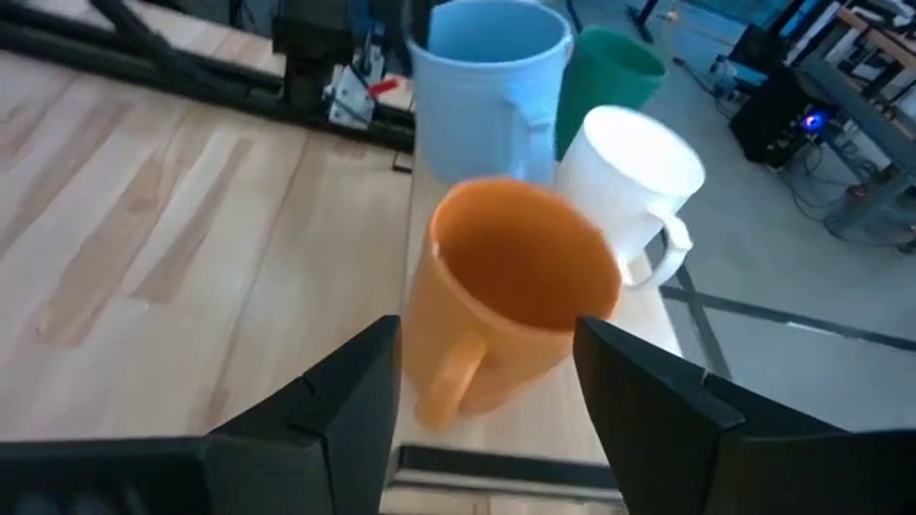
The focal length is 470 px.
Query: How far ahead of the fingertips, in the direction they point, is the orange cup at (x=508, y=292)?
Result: 13.1 centimetres
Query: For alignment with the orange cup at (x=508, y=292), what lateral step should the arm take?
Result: 1.8 centimetres to the right
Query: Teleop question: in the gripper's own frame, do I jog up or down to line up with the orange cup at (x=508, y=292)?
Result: down
